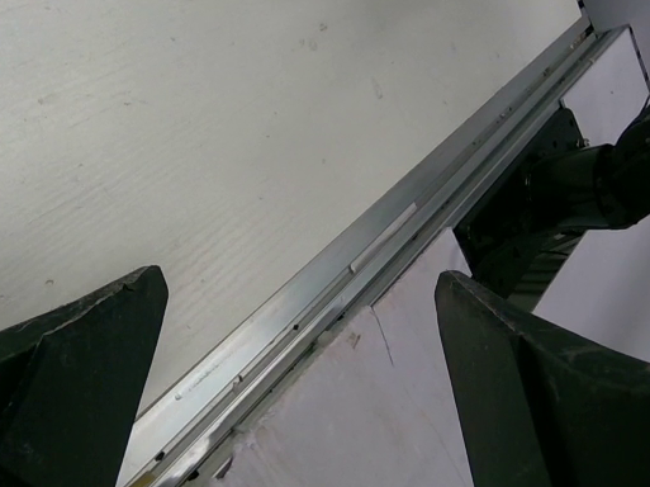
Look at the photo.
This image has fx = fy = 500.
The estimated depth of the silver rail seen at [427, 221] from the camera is 13.4 in.
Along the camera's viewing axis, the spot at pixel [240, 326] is 9.9 in out.
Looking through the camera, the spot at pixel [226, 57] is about 9.9 in away.
